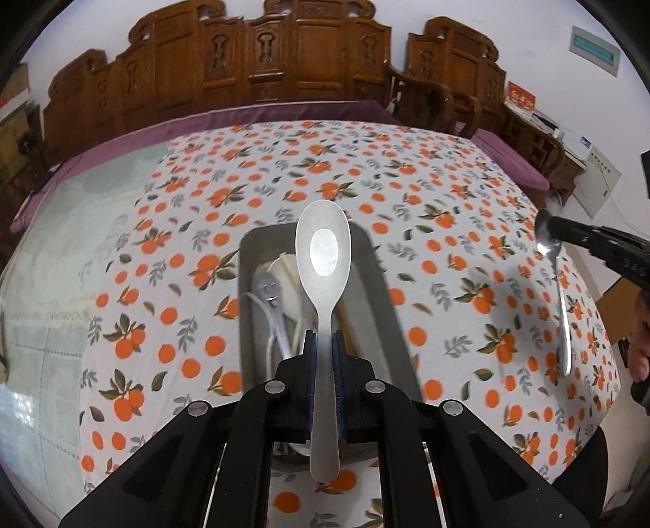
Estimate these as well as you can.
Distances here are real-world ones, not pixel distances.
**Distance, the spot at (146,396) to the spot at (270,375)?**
13.1 centimeters.

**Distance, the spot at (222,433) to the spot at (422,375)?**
20.1 centimeters.

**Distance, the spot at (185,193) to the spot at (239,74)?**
94.6 centimeters.

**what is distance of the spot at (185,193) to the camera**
34.2 centimeters.

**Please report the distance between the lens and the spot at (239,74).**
82.2 centimeters.

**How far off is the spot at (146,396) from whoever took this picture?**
17.5 centimeters.

